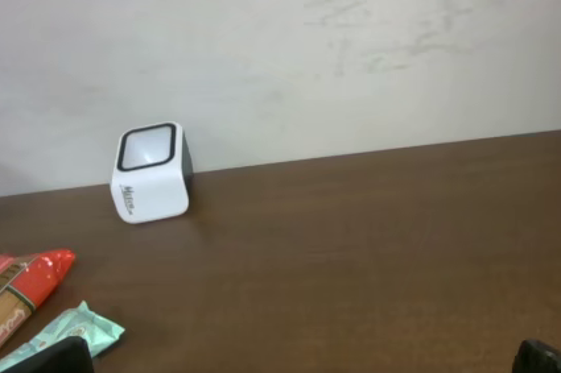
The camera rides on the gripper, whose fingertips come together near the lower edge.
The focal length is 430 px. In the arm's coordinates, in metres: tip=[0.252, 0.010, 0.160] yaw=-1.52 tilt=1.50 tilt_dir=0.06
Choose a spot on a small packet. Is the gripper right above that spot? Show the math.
Small packet: at (79, 323)
Spot straight below the gripper: below the image
Error right in the image ≈ -0.195 m
Error up in the image ≈ 0.178 m
Image right, in the arm's axes = (cos(yaw), sin(yaw)) = (cos(-1.52), sin(-1.52)) = (0.051, -0.999)
Image up, in the arm's axes = (-sin(yaw), cos(yaw)) = (0.999, 0.051)
Move = error right × image right + error up × image up = -0.195 × (0.051, -0.999) + 0.178 × (0.999, 0.051) = (0.168, 0.204) m
New position = tip + move = (0.252, 0.010) + (0.168, 0.204) = (0.420, 0.214) m
Length of the move = √(0.168² + 0.204²) = 0.264 m
Lined up (within 0.02 m)? 0.264 ≥ 0.02, so no
